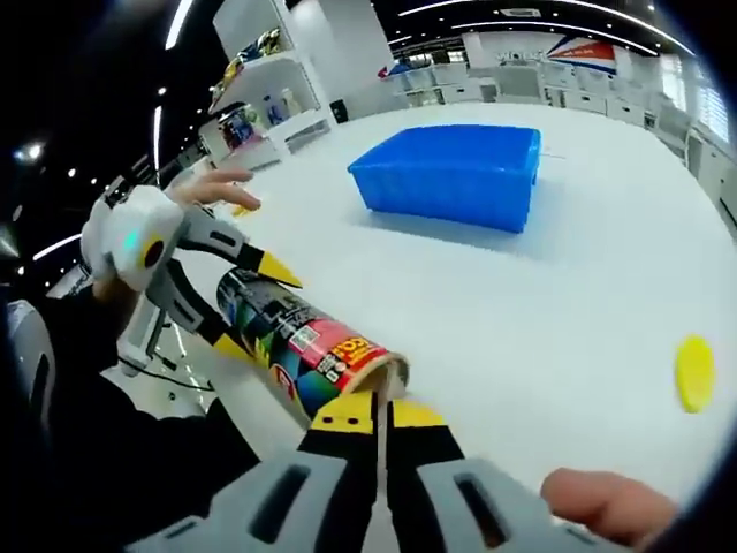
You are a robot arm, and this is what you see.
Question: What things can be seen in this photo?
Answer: There is a blue bin, a colorful cylindrical can, a yellow oval object, two grippers, parts of a person's hands, a white table and shelves in the background.

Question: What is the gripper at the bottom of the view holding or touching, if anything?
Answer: The open end of a colorful cylindrical can

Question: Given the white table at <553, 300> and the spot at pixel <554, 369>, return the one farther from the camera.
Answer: white table at <553, 300>

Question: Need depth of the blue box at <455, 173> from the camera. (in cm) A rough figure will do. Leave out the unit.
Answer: 21

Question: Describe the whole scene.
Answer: A wide-angle view shows a bright room with white furniture and a dark ceiling with strip lights. Two grey and black grippers with yellow tips are working over a white table, with a person's hands partly visible. A colorful can, a blue bin and a yellow object are in front of them, and stocked shelves stand in the background.

